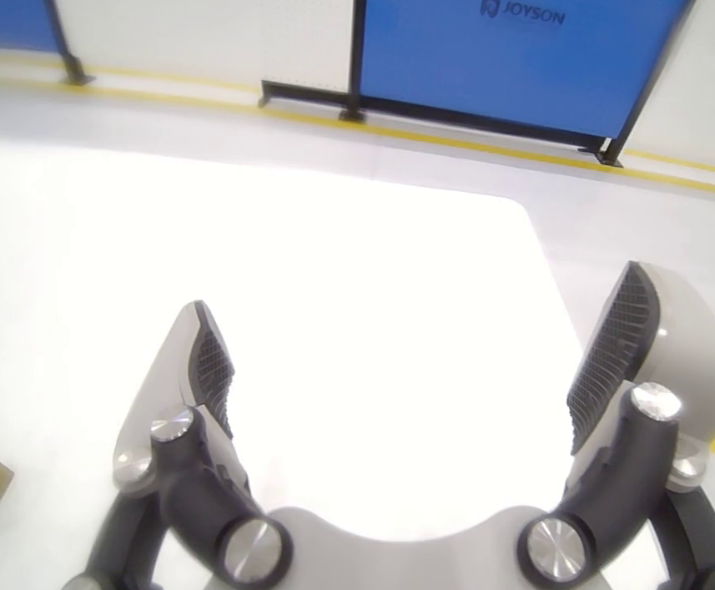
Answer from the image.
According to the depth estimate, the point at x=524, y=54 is 178 cm from the camera.
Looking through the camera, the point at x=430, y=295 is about 39 cm away.
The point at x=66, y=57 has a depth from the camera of 214 cm.
